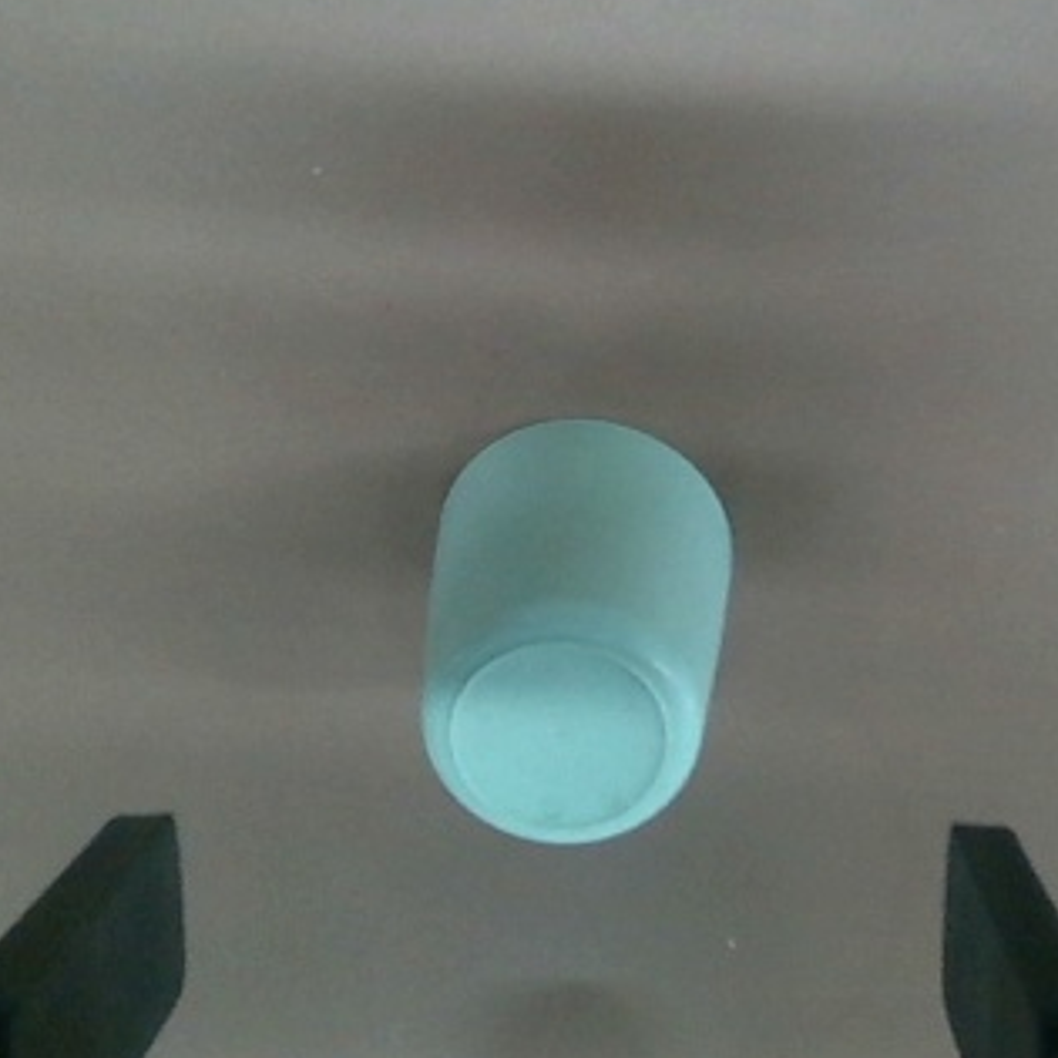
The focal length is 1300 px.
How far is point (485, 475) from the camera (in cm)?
31.4
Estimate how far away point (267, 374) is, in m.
0.322
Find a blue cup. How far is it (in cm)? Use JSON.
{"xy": [582, 535], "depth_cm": 27.8}
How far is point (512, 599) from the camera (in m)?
0.259
